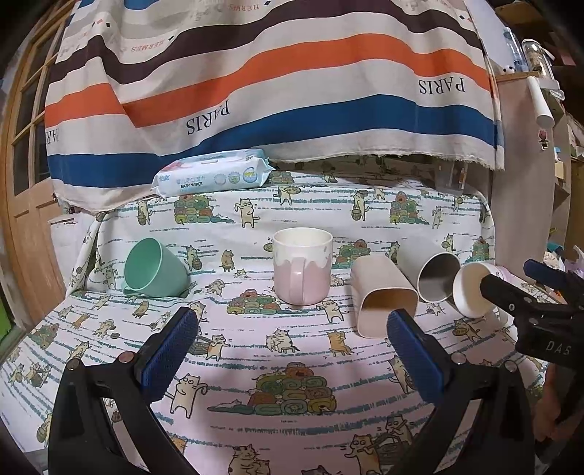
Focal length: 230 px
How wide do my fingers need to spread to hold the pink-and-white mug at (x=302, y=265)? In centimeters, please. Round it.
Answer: About 8 centimeters.
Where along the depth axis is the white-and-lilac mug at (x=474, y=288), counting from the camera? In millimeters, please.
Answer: About 247 millimeters.
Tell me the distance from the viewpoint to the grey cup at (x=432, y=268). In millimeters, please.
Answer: About 338 millimeters.
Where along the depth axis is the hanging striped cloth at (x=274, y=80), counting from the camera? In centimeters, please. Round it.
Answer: About 34 centimeters.
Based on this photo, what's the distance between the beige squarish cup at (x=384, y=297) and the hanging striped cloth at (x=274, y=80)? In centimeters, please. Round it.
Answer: About 42 centimeters.
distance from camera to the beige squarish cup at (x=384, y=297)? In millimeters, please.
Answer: About 284 millimeters.
